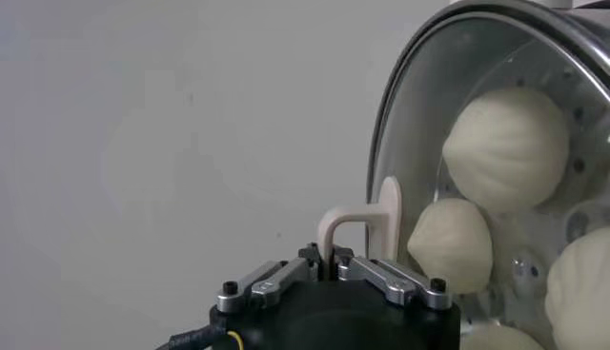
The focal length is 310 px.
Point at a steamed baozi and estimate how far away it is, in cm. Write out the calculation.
Location: (505, 148)
Edge pixels: (480, 205), (537, 92)
Apparent size = sqrt((537 - 480)**2 + (205 - 92)**2) = 127 px
True size ~ 7.4 cm
Depth = focal length * true size / apparent size = 310 * 7.4 / 127 = 18.1 cm
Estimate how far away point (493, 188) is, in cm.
18.3
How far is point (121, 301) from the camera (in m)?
0.531
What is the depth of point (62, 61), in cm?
46.9
